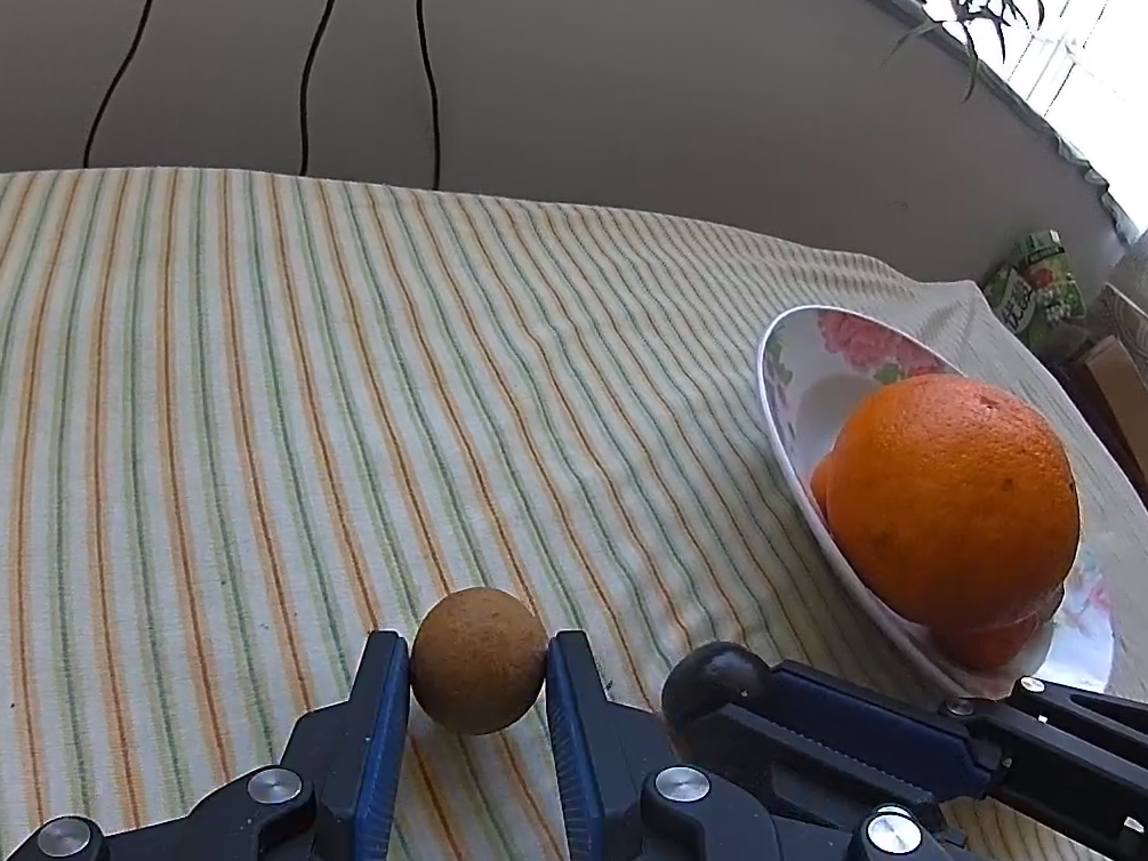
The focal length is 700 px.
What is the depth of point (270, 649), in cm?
12.9
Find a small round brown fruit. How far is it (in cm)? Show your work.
Location: (478, 658)
Opposite edges: (454, 733), (501, 591)
Size in the image = √((501 − 454)² + (733 − 591)²) = 150 px
Real size ≈ 2.6 cm
Distance = focal length × real size ÷ size in the image = 700 × 2.6 ÷ 150 = 12.1 cm
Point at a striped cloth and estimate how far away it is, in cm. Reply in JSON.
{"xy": [150, 456], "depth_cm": 14.9}
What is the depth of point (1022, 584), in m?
0.122
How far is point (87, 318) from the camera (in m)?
0.168
